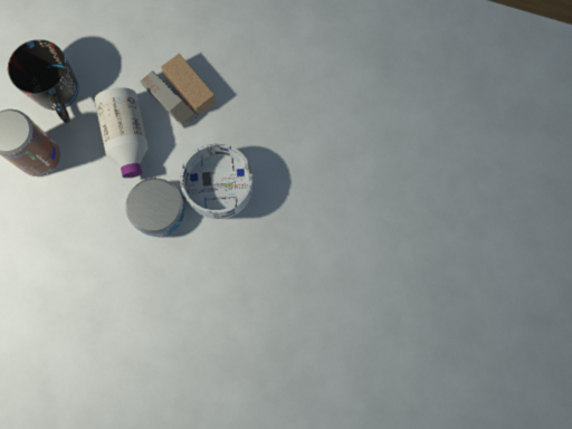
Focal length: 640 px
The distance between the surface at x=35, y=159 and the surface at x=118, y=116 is 5.3 inches.
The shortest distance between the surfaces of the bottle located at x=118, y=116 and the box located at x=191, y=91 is 2.2 inches.
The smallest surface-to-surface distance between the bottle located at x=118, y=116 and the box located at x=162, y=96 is 0.8 inches.
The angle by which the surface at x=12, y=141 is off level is 0°.
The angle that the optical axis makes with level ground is 78°.
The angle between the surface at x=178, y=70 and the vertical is 90°.
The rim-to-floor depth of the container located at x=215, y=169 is 1.6 inches.
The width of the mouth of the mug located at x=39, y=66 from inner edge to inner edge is 3.3 inches.
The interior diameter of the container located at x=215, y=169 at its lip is 3.9 inches.
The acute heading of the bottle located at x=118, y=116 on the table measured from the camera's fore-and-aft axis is 18°.
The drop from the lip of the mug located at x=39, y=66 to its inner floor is 3.2 inches.
